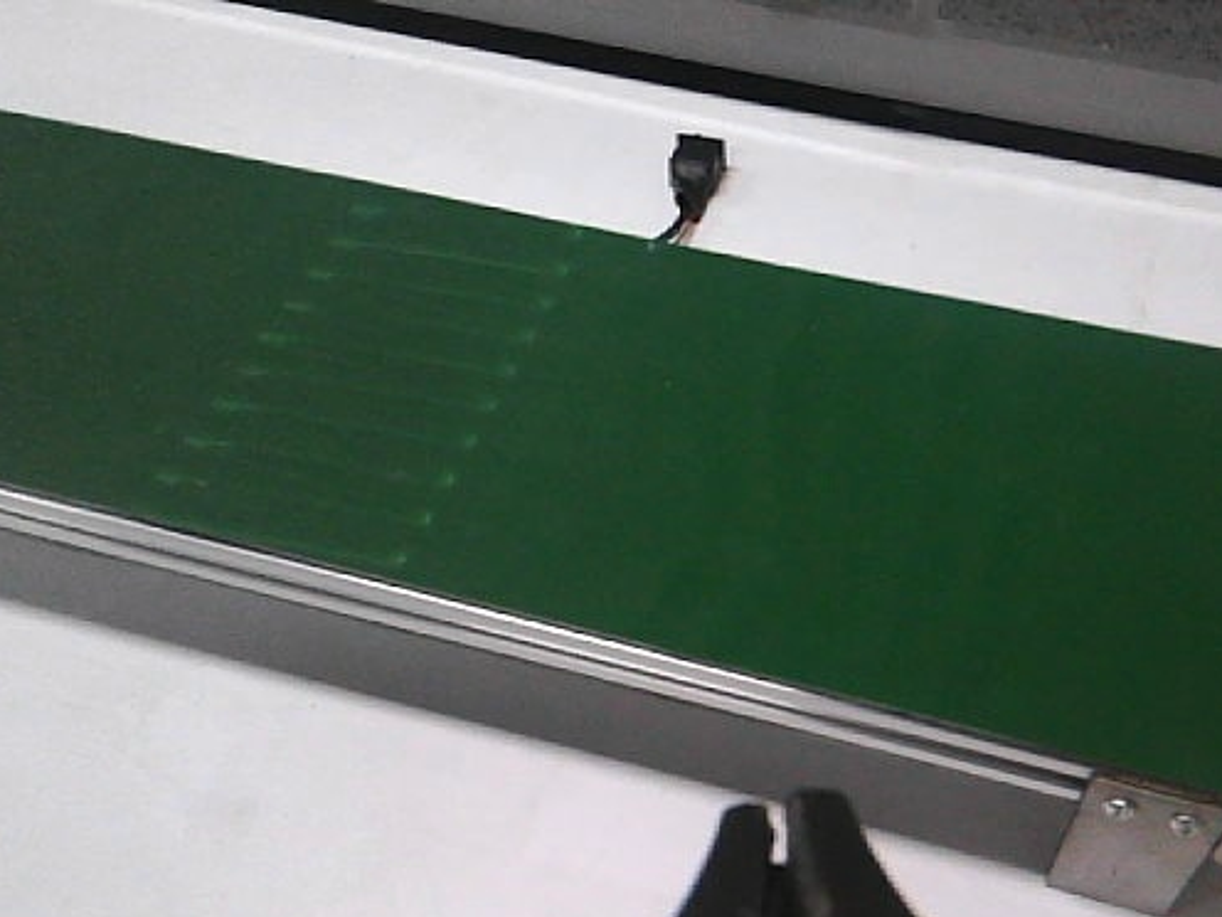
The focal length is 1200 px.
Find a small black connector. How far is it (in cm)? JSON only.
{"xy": [695, 171], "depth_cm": 49.4}
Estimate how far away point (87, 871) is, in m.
0.345
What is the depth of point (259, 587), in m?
0.332
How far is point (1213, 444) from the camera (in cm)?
33.7
